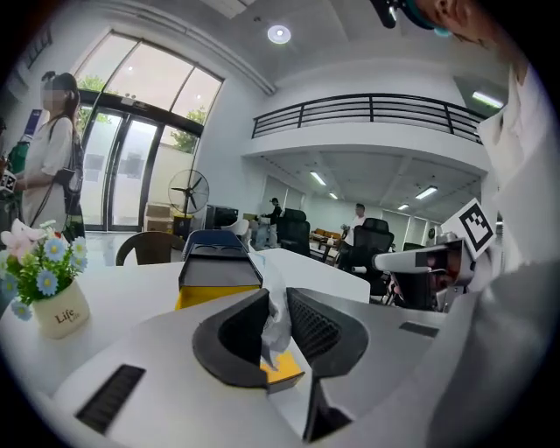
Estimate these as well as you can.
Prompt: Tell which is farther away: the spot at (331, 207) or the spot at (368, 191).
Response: The spot at (331, 207).

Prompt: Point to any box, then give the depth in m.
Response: (214, 274), 0.29 meters

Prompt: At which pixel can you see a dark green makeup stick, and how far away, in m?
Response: I don't see the dark green makeup stick anywhere in the frame.

